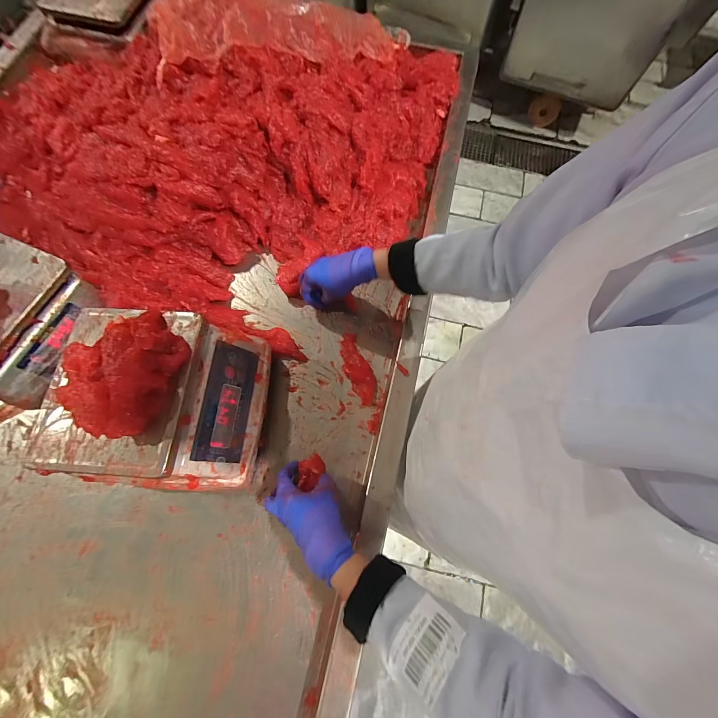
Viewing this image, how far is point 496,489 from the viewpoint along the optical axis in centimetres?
21.9

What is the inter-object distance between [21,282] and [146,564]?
1.511ft

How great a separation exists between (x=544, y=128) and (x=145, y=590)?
8.159 ft

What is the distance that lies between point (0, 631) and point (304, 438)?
48.2 centimetres

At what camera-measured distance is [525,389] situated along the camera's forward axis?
201 mm

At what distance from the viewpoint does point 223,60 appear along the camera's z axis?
598mm

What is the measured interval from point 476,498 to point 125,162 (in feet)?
2.349

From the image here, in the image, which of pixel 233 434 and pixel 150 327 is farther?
pixel 233 434

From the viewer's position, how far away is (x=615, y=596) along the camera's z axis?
14.2 centimetres

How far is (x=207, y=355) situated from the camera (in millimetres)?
437

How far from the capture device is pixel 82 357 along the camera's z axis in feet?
1.175

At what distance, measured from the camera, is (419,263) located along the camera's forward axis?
43.3cm

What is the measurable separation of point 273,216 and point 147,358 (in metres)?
0.381

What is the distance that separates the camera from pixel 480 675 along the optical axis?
26.7cm

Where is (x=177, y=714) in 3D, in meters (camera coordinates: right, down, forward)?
(-0.237, 0.462, 0.417)

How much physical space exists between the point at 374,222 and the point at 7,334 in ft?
1.951

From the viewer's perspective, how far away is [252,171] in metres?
0.593

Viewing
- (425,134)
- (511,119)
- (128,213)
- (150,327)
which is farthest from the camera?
(511,119)

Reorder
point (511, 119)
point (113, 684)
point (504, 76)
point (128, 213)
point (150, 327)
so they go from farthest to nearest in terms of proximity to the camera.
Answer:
1. point (511, 119)
2. point (504, 76)
3. point (128, 213)
4. point (113, 684)
5. point (150, 327)

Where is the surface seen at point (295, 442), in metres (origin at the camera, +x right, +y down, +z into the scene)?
(-0.102, 0.134, 0.518)

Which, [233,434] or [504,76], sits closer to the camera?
[233,434]

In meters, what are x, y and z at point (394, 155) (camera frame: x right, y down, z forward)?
(0.075, -0.426, 0.672)

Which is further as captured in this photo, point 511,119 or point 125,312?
point 511,119
